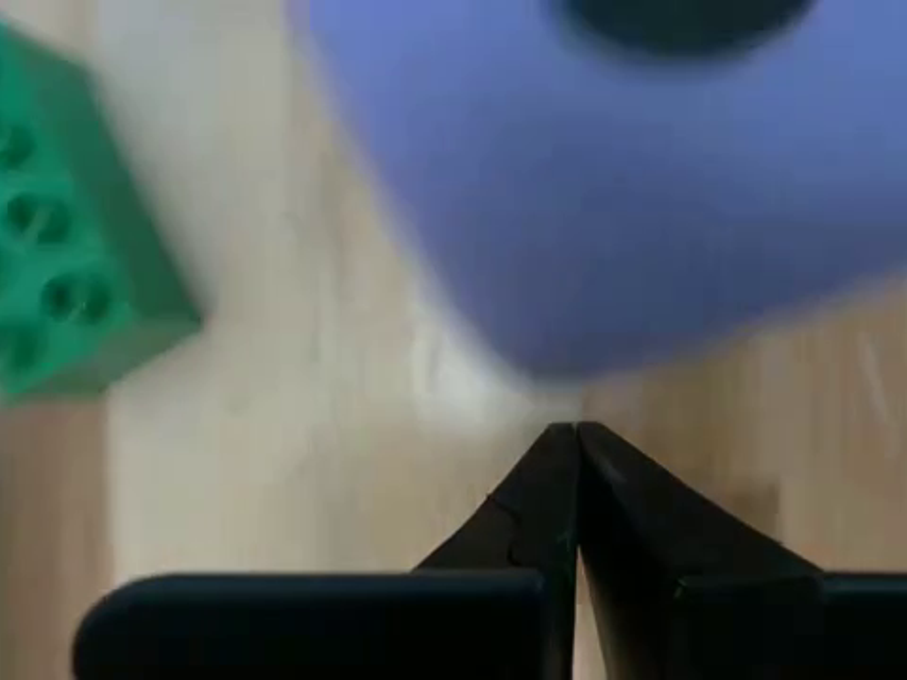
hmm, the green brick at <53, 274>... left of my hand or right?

left

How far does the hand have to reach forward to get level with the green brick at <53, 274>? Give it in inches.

0.3

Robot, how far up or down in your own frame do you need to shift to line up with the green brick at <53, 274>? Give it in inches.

up: 1.2

